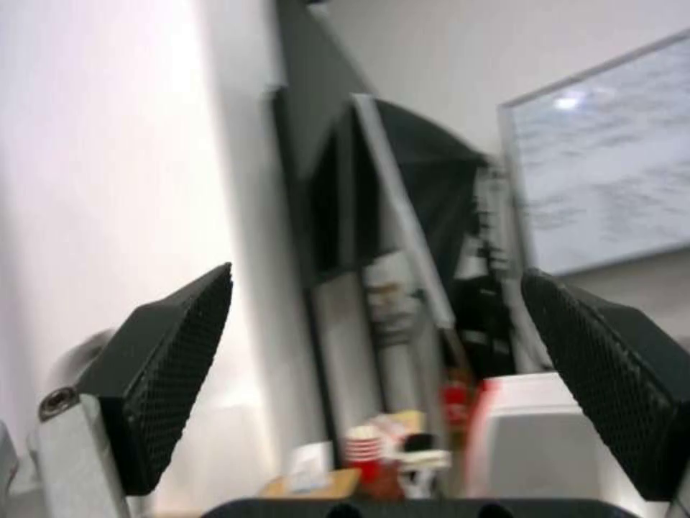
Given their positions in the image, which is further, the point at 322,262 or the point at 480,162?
the point at 480,162

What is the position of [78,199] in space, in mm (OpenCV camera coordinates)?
(-777, -131, 1000)

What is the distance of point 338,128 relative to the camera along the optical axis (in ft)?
3.700

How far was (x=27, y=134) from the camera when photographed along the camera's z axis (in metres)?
1.038

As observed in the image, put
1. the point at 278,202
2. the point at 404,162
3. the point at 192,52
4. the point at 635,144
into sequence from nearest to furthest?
1. the point at 192,52
2. the point at 278,202
3. the point at 404,162
4. the point at 635,144

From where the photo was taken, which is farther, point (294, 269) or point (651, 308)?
point (651, 308)

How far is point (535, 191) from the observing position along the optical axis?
2194 millimetres

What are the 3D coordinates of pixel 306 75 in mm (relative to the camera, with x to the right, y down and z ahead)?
(-113, -389, 975)

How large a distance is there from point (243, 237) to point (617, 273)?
7.983ft

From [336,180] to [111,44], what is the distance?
2.165ft

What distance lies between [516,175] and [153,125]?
207.7cm

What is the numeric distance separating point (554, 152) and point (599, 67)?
1.399 feet

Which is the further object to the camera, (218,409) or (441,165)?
(441,165)

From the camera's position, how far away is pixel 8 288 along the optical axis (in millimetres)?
1104

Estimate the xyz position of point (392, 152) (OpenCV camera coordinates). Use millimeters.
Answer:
(159, -282, 1222)

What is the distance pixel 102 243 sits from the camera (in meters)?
0.987

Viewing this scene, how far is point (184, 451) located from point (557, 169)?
2.273m

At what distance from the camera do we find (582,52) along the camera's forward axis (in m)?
2.191

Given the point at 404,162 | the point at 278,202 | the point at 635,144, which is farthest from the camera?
the point at 635,144

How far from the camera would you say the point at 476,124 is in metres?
2.445

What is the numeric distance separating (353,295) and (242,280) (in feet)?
1.828

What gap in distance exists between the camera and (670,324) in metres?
2.179

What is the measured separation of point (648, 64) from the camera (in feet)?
6.471
